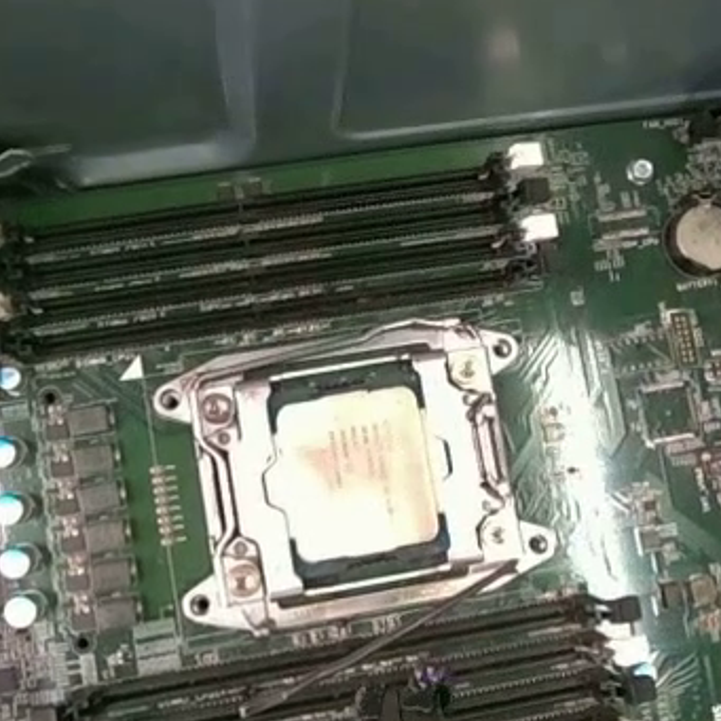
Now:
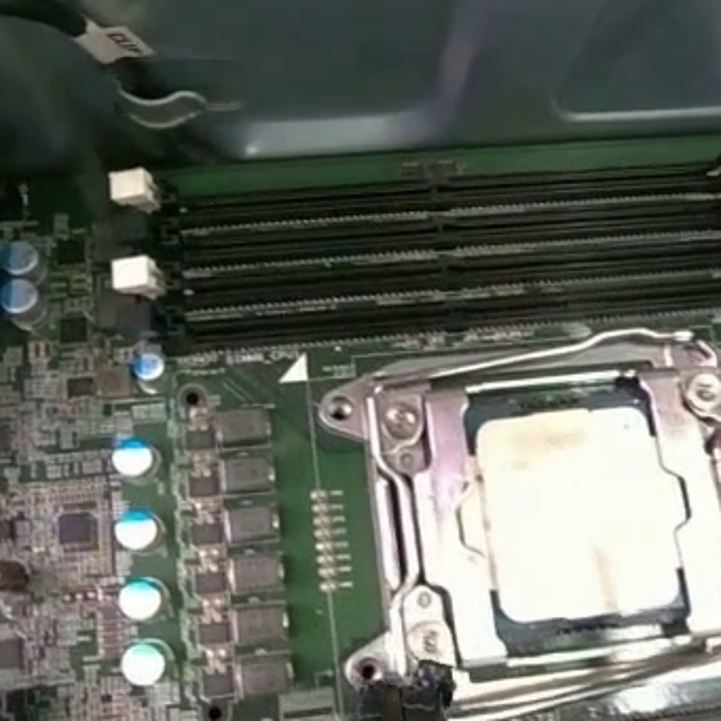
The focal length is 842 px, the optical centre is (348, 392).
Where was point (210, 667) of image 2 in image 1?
[76, 608]
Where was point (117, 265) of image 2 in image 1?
out of view
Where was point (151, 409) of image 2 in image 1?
[16, 409]
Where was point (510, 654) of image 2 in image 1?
[307, 586]
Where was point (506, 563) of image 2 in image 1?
[302, 517]
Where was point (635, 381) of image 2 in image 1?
[409, 363]
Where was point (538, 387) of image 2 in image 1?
[330, 373]
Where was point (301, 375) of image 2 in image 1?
[137, 373]
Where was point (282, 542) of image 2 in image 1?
[128, 508]
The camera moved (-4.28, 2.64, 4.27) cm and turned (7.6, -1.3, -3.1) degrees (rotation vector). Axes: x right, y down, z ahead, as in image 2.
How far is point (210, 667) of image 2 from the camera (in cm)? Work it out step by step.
In image 1: (76, 608)
Lens distortion: small
With the camera's turn undone = (76, 608) rotated by (-7.6, 1.3, 3.1) degrees = (71, 714)
Shift in x = 71 - 210 = -139 px
Pixels from centre = 71 - 348 = -277 px
Depth = (focal length * move right - pixels from centre * move ahead) / shift = (842 * (-4.28) - (-277) * 4.27) / (-139) = (-3603.76 - (-1182.79)) / (-139) = -2420.97 / (-139) = 17.4 cm
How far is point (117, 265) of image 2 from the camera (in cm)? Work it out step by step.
In image 1: out of view, so can't triangulate
Depth by eye: about 17.5 cm
